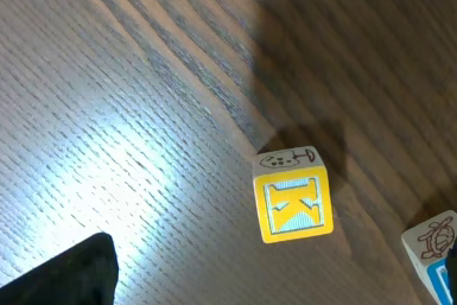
In the frame, the yellow cube near [291, 183] relative to the white cube near [427, 239] is on the left.
The vertical direction in the picture that takes the white cube near [427, 239] to the yellow cube near [291, 183] is up.
